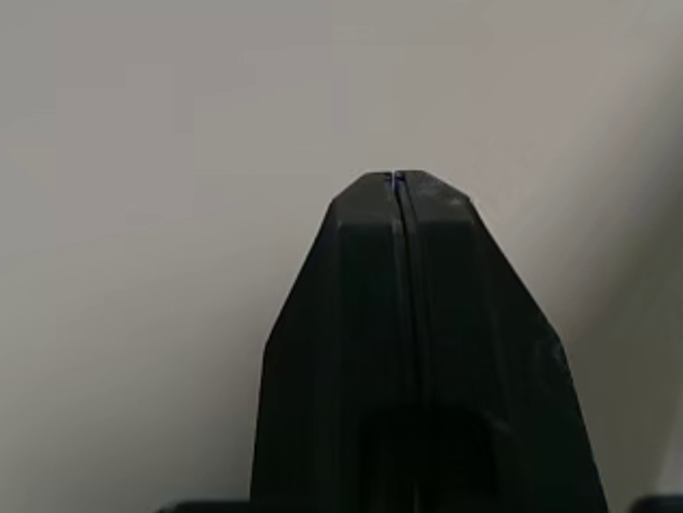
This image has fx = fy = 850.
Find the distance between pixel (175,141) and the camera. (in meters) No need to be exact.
About 0.20 m.

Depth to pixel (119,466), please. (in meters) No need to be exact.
About 0.17 m.

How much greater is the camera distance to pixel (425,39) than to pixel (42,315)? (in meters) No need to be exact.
About 0.04 m.

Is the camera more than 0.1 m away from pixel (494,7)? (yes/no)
Yes.

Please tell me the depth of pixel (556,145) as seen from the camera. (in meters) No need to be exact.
About 0.20 m.

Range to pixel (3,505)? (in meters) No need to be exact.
About 0.16 m.

